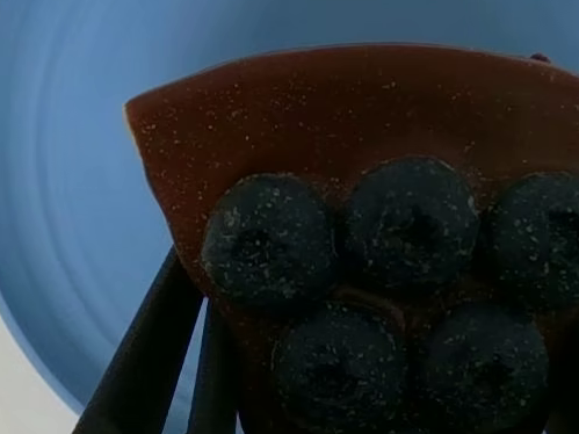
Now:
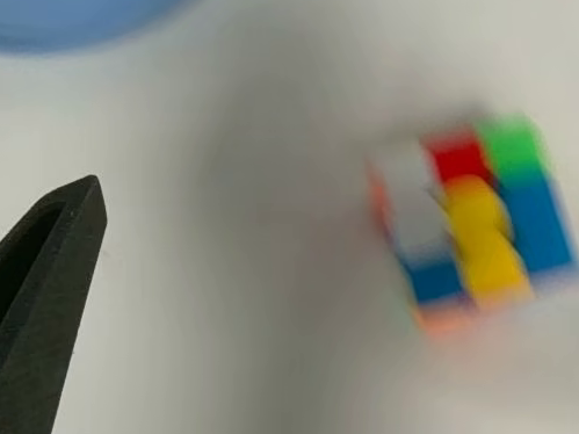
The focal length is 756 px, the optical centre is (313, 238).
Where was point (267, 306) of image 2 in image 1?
out of view
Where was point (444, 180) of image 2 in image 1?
out of view
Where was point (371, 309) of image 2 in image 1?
out of view
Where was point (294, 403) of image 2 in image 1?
out of view
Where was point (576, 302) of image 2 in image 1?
out of view
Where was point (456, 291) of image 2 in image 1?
out of view
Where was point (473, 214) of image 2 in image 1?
out of view
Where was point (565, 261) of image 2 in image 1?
out of view
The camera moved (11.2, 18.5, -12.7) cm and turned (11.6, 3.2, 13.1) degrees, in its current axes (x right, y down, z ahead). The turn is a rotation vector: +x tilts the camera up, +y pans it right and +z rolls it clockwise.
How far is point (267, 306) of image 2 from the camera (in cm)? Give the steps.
Match in image 1: out of view, so can't triangulate
Depth by eye ≈ 30.9 cm
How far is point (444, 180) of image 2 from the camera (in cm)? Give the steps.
Match in image 1: out of view, so can't triangulate
Depth by eye ≈ 25.4 cm
